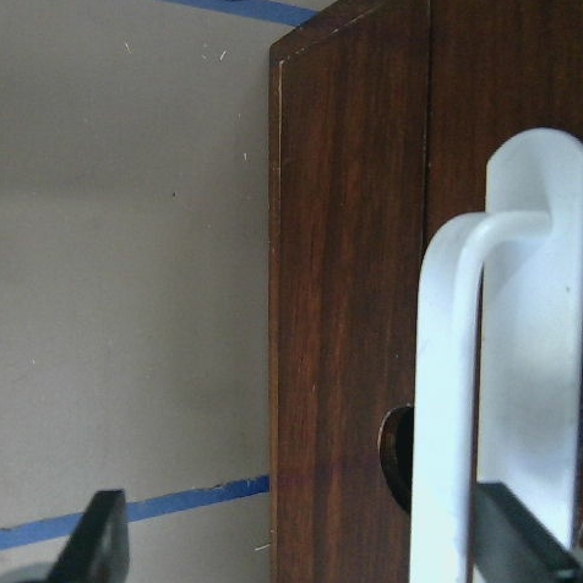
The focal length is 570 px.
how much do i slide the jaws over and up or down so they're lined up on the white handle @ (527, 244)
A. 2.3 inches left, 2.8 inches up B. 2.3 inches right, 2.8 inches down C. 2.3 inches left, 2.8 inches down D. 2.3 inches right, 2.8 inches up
D. 2.3 inches right, 2.8 inches up
